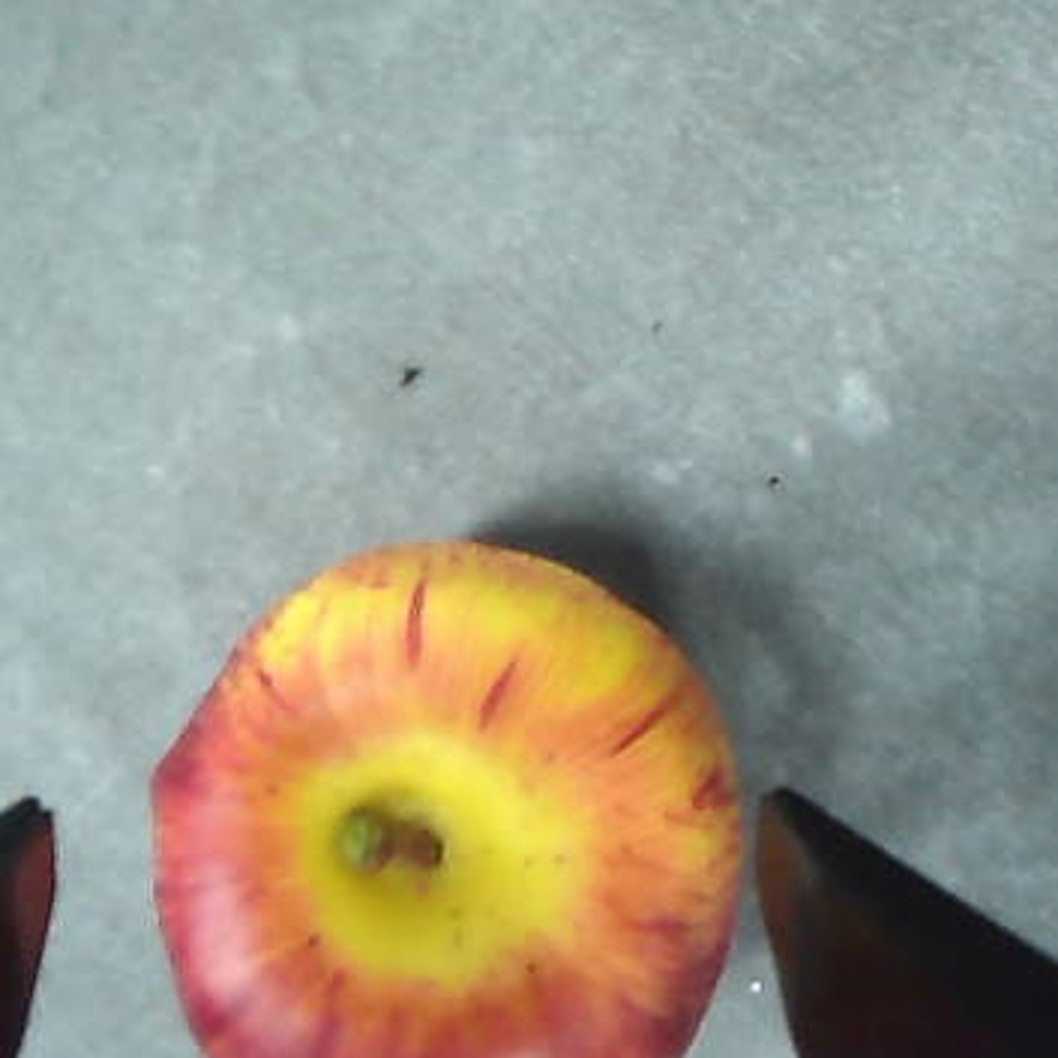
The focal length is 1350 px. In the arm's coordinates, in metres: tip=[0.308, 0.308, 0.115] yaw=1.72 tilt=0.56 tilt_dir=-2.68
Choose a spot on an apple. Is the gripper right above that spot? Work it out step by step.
Apple: pixel (448, 849)
Where the gripper would land: (449, 824)
Error right in the image ≈ 0.001 m
Error up in the image ≈ -0.003 m
Image right, in the arm's axes = (cos(yaw), sin(yaw)) = (cos(1.72), sin(1.72)) = (-0.149, 0.989)
Image up, in the arm's axes = (-sin(yaw), cos(yaw)) = (-0.989, -0.149)
Move = error right × image right + error up × image up = 0.001 × (-0.149, 0.989) + (-0.003) × (-0.989, -0.149) = (0.003, 0.001) m
Target = tip + move = (0.308, 0.308) + (0.003, 0.001) = (0.311, 0.309) m
Distance to move = √(0.003² + 0.001²) = 0.003 m
Lined up (within 0.02 m)? 0.003 < 0.02, so yes
